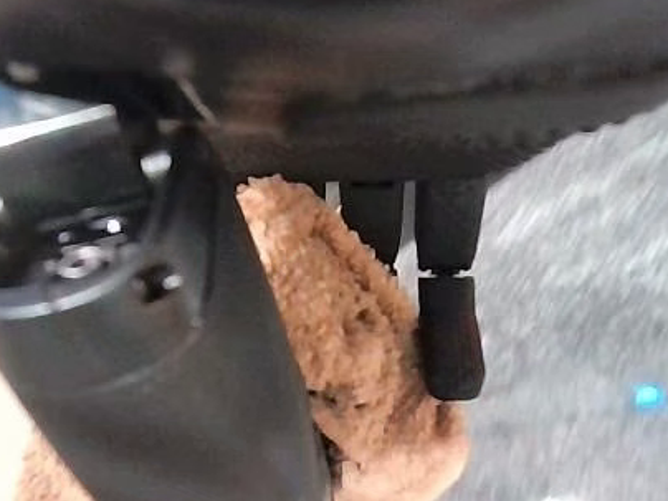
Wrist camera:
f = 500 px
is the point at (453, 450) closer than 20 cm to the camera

yep

